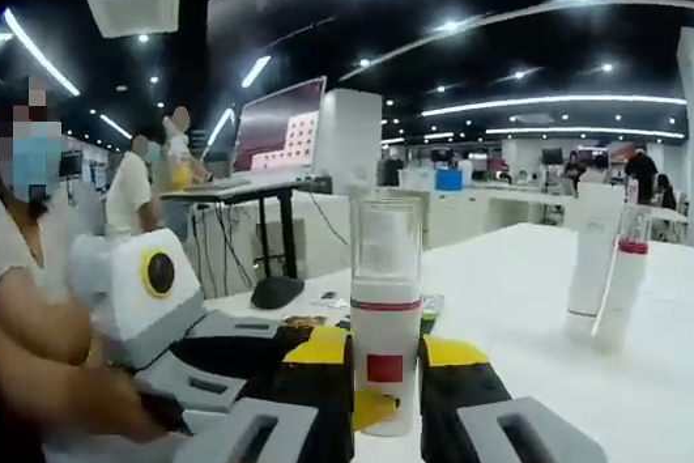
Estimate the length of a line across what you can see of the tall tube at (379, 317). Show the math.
Physical span: about 2.7 cm
Edges: (352, 317), (420, 318)
Apparent span = sqrt((420 - 352)^2 + (318 - 317)^2) = 68 px
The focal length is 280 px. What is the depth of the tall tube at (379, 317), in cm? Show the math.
Depth = focal length * physical span / apparent span = 280 * 2.7 / 68 = 11.1 cm
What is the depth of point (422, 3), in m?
2.271
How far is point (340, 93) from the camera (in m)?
4.450
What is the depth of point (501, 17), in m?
2.162
